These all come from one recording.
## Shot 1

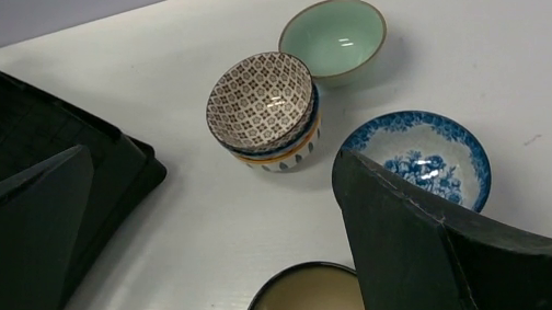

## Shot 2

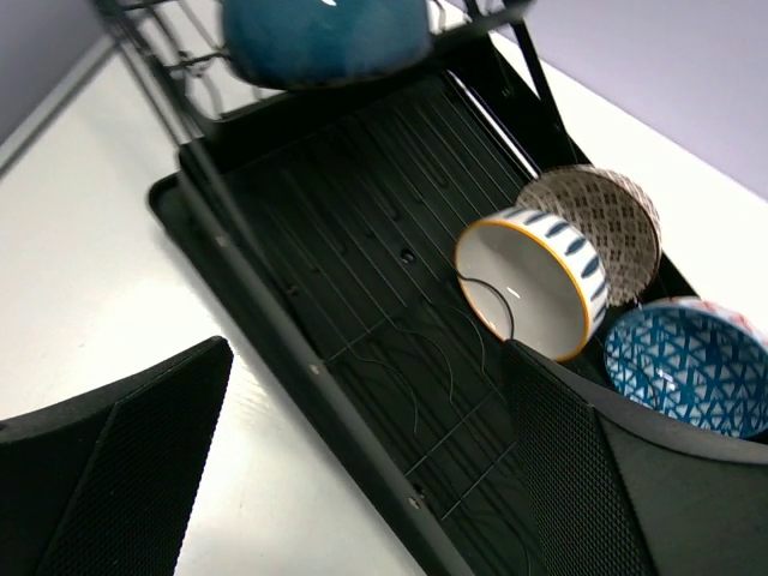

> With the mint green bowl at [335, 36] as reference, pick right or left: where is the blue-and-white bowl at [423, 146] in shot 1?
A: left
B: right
B
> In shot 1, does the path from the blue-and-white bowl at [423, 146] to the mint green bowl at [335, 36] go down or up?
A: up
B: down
A
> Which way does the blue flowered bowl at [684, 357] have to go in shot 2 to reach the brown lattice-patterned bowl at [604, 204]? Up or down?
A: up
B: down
A
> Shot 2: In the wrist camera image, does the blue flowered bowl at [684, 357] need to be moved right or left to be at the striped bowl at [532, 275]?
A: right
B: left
B
